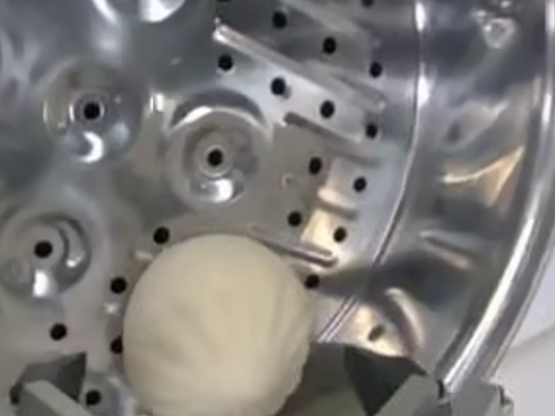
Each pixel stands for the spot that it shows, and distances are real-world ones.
Q1. If I drew a straight line from the spot at pixel <467, 203> to the spot at pixel <520, 53>, how long would it be? No need to be exact. Reply in plain English.
A1. Straight-line distance, the spot at pixel <467, 203> to the spot at pixel <520, 53>: 0.06 meters.

Q2. what is distance of the spot at pixel <520, 53> to the camera
No need to be exact. Reply in plain English.
A2. In this image, the depth of the spot at pixel <520, 53> is roughly 0.23 meters.

Q3. Compared with the spot at pixel <434, 201>, is the spot at pixel <59, 244> farther from the camera?
A3. No.

Q4. What is the distance between the camera and the spot at pixel <467, 203>? No need to be exact. Reply in plain English.
A4. Measured from the camera, the spot at pixel <467, 203> is 0.25 meters away.

